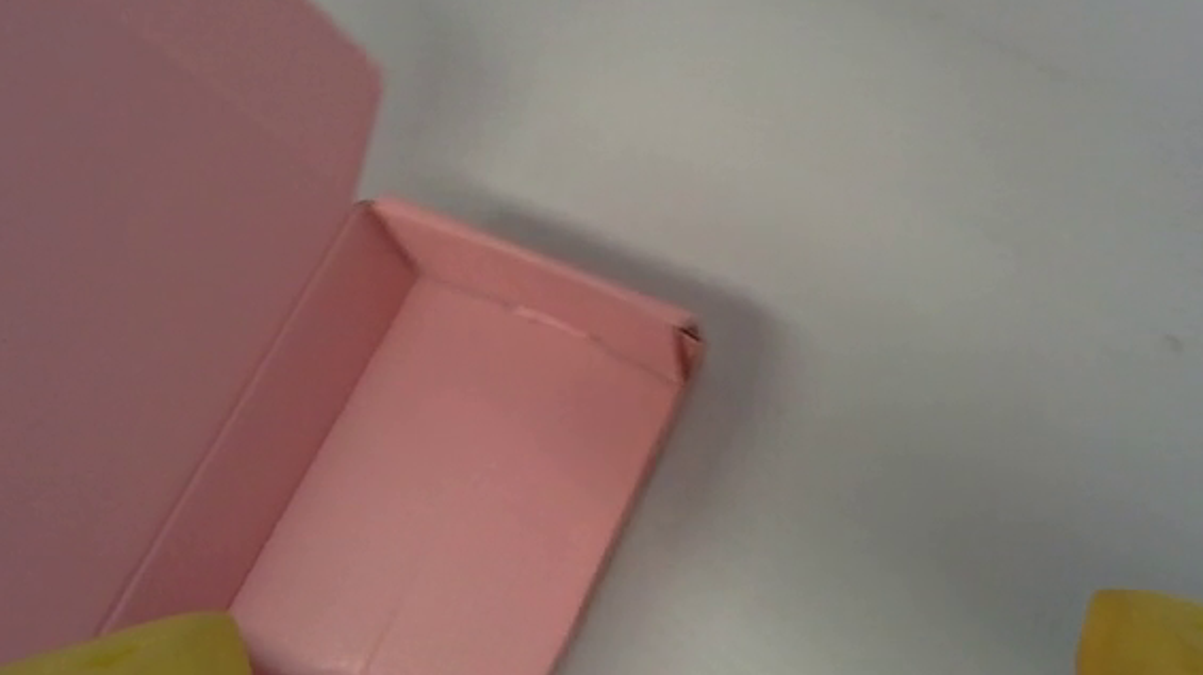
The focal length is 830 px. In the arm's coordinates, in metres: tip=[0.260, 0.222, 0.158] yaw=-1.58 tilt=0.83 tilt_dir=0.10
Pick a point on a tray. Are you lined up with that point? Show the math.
Tray: pixel (471, 533)
Spot straight below the gripper: (714, 638)
Error right in the picture ≈ -0.069 m
Error up in the picture ≈ 0.029 m
Picture right, in the arm's axes = (cos(yaw), sin(yaw)) = (cos(-1.58), sin(-1.58)) = (-0.009, -1.000)
Picture up, in the arm's axes = (-sin(yaw), cos(yaw)) = (1.000, -0.009)
Move = error right · picture right + error up · picture up = -0.069 · (-0.009, -1.000) + 0.029 · (1.000, -0.009) = (0.030, 0.069) m
Goal = tip + move = (0.260, 0.222) + (0.030, 0.069) = (0.290, 0.291) m
Distance to move = √(0.030² + 0.069²) = 0.075 m
Lined up (within 0.02 m)? 0.075 ≥ 0.02, so no
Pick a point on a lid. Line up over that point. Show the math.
Lid: pixel (152, 213)
Spot straight below the gripper: (714, 638)
Error right in the picture ≈ -0.120 m
Error up in the picture ≈ 0.090 m
Picture right, in the arm's axes = (cos(yaw), sin(yaw)) = (cos(-1.58), sin(-1.58)) = (-0.009, -1.000)
Picture up, in the arm's axes = (-sin(yaw), cos(yaw)) = (1.000, -0.009)
Move = error right · picture right + error up · picture up = -0.120 · (-0.009, -1.000) + 0.090 · (1.000, -0.009) = (0.091, 0.119) m
Goal = tip + move = (0.260, 0.222) + (0.091, 0.119) = (0.351, 0.341) m
Distance to move = √(0.091² + 0.119²) = 0.150 m
Lined up before moving (within 0.02 m)? 0.150 ≥ 0.02, so no
